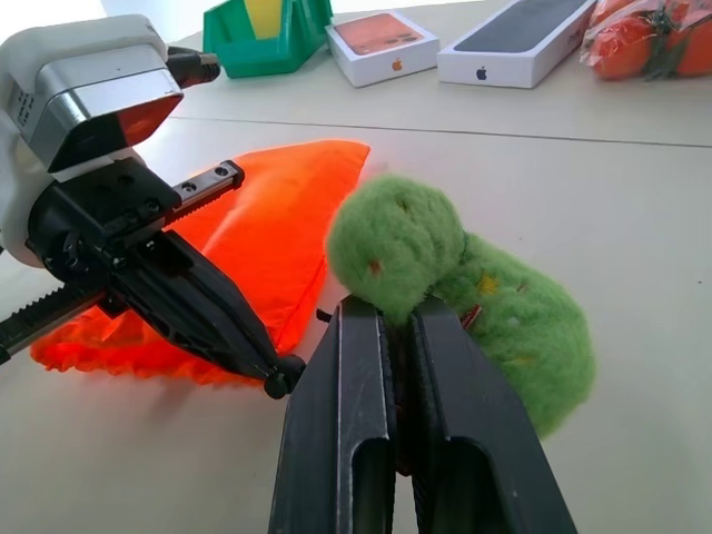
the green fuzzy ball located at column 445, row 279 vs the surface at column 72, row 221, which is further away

the surface at column 72, row 221

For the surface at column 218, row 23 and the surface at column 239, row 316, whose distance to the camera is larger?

the surface at column 218, row 23

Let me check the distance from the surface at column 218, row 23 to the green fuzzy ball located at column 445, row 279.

about 0.579m

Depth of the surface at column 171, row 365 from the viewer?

about 0.203m

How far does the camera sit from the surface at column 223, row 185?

about 0.203m

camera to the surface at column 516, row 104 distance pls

about 0.351m

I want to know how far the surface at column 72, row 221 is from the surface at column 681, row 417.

about 0.224m

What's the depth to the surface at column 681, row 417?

about 0.150m

